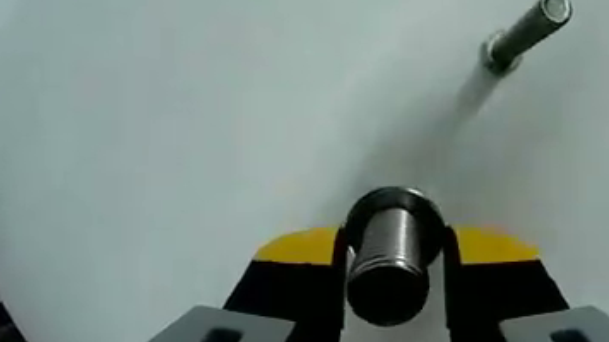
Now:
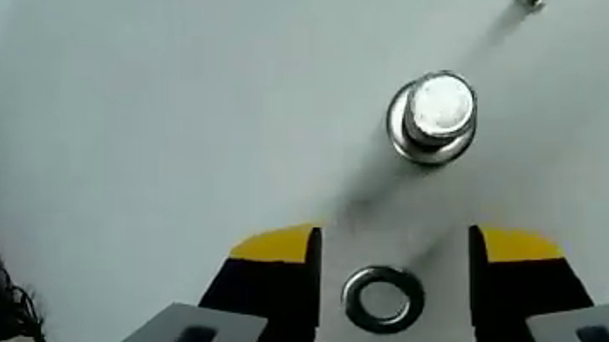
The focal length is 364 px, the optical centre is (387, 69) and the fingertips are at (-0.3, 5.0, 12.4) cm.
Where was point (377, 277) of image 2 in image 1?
out of view
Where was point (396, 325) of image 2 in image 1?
out of view
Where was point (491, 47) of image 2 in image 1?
[465, 109]
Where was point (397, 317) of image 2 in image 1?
out of view
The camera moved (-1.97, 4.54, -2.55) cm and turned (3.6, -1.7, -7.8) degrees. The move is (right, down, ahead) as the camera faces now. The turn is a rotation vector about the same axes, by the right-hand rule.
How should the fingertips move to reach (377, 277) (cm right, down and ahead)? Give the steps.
Match in image 1: out of view, so can't triangulate
Estimated depth ≈ 14.2 cm
Right of the camera ≈ -0.5 cm
Down from the camera ≈ 9.2 cm
Offset = (right, down, depth) − fingertips = (-0.5, 9.2, 14.2) − (-0.3, 5.0, 12.4) = (-0.2, 4.2, 1.8) cm
Between the fingers? no
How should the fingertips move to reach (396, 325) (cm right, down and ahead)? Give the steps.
Match in image 1: out of view, so can't triangulate
Estimated depth ≈ 13.6 cm
Right of the camera ≈ 0.4 cm
Down from the camera ≈ 11.8 cm
Offset = (right, down, depth) − fingertips = (0.4, 11.8, 13.6) − (-0.3, 5.0, 12.4) = (0.7, 6.8, 1.2) cm
Between the fingers? no
